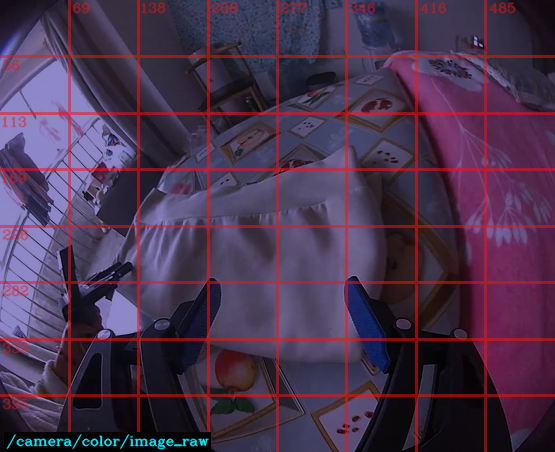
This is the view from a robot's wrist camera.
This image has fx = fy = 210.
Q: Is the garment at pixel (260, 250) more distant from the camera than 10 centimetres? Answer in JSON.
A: {"answer": true}
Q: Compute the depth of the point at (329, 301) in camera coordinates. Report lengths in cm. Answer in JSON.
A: {"answer_cm": 17.3}
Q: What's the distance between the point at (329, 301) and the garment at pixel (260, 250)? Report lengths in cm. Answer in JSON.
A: {"answer_cm": 10.2}
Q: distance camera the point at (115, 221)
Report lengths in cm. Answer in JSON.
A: {"answer_cm": 120.1}
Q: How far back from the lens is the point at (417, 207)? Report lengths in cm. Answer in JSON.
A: {"answer_cm": 19.5}
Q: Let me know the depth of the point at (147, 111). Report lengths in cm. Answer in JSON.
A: {"answer_cm": 132.8}
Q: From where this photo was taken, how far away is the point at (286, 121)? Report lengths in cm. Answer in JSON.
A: {"answer_cm": 45.1}
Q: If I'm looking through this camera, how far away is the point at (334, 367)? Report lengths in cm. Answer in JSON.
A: {"answer_cm": 16.5}
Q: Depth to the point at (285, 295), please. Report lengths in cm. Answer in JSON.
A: {"answer_cm": 19.6}
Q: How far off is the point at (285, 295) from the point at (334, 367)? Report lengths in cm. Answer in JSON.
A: {"answer_cm": 8.6}
